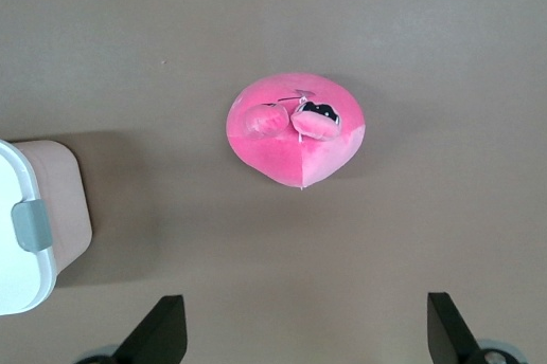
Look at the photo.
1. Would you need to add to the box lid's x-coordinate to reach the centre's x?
yes
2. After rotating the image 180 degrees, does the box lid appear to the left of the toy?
no
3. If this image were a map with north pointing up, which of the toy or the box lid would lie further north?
the toy
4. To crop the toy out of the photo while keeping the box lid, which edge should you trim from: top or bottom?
top
